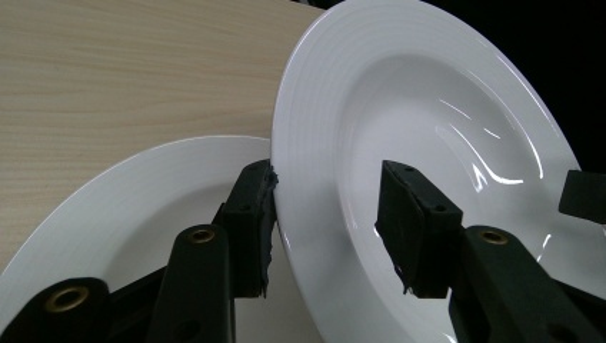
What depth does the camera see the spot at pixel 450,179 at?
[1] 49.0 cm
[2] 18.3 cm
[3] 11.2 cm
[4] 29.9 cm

[2]

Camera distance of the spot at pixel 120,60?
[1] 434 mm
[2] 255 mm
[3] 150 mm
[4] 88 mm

[2]

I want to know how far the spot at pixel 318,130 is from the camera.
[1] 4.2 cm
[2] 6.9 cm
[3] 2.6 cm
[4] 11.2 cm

[4]

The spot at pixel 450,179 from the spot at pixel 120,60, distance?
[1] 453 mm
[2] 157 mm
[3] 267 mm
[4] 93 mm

[3]

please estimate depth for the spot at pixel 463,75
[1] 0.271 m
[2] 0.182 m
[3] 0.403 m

[2]

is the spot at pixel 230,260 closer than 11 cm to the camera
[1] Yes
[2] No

[1]

